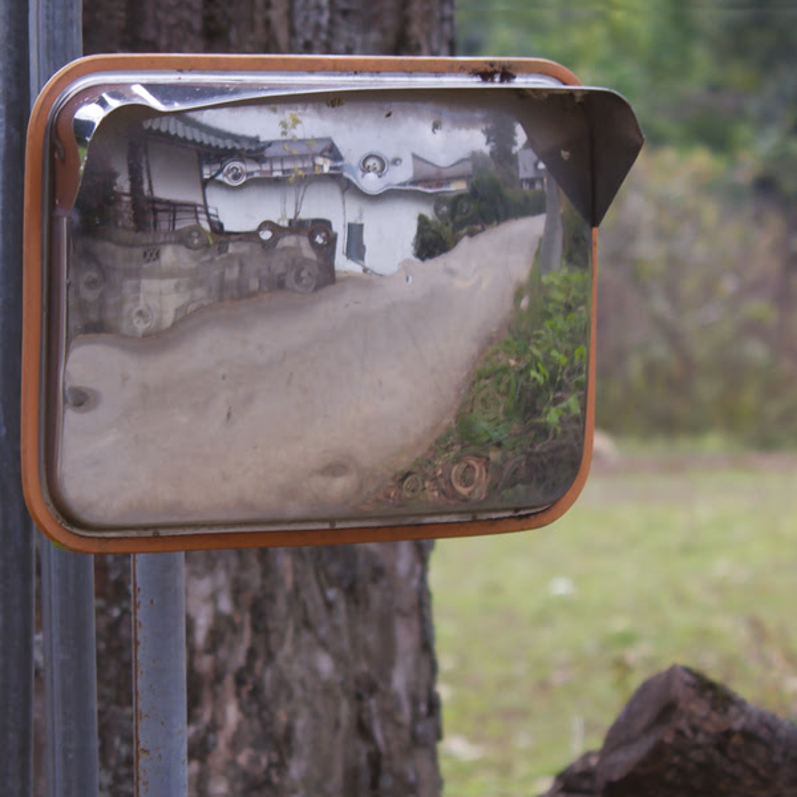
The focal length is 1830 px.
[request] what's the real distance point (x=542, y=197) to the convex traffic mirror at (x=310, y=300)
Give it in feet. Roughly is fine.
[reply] Approximately 1 foot
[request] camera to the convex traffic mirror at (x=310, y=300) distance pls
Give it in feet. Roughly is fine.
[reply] Approximately 8 feet
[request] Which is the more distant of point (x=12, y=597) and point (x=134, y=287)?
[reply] Point (x=12, y=597)
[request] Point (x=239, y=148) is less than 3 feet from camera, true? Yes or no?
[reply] No
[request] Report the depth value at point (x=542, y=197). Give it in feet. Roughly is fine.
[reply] Approximately 8 feet
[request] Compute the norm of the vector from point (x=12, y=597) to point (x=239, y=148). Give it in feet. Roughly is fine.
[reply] Approximately 3 feet
